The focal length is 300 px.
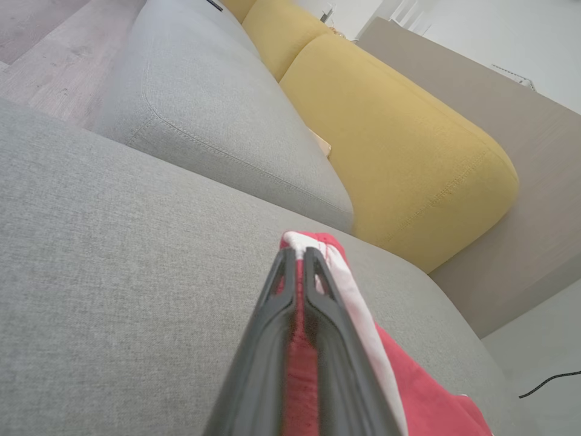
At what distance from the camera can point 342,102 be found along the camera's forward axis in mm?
1066

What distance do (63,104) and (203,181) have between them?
0.841 m

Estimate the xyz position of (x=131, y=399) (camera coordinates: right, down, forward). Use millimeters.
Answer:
(-74, 85, 133)

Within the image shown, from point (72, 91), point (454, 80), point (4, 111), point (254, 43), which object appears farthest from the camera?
point (254, 43)

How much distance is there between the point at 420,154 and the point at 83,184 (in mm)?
726

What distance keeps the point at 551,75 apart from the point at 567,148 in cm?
54.9

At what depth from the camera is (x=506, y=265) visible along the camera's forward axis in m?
0.780

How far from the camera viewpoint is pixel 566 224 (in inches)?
27.84

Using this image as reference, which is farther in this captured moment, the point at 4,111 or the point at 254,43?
the point at 254,43

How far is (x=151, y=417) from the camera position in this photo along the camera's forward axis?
0.438 ft

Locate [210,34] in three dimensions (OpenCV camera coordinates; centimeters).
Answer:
(-25.7, -59.4, 97.2)

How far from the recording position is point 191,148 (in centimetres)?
48.8

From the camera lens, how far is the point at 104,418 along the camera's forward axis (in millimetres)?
122

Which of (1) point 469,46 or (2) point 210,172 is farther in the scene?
(1) point 469,46

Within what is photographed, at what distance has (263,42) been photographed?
6.014 ft

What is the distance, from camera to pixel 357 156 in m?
0.906

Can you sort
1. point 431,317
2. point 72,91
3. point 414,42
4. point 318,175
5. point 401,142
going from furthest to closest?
point 414,42 > point 72,91 > point 401,142 > point 318,175 > point 431,317

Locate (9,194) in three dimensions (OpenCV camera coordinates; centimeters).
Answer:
(-16.4, -1.4, 17.1)

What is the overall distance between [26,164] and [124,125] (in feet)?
0.989

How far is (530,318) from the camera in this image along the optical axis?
2.924ft

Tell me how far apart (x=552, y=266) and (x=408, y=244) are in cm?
36.0

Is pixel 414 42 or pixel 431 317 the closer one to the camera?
pixel 431 317

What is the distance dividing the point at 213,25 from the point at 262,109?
69.5cm
